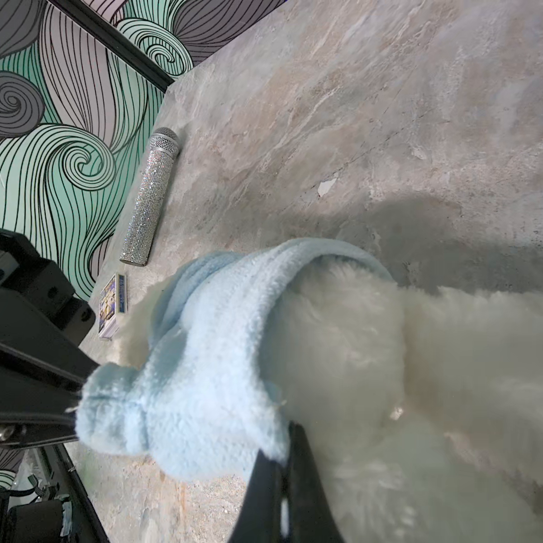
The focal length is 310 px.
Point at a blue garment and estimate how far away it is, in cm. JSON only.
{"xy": [191, 410], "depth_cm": 9.0}
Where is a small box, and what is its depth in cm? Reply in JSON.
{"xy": [113, 298], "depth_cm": 50.4}
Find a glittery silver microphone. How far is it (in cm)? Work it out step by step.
Pixel: (164, 148)
Edges: (134, 264), (168, 128)
Apparent size = sqrt((168 - 134)^2 + (264 - 128)^2) = 140 px
Real size: about 22.6 cm
Distance = focal length * real size / apparent size = 310 * 22.6 / 140 = 50.0 cm
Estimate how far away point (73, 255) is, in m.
0.65
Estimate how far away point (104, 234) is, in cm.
69.2
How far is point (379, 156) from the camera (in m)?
0.26
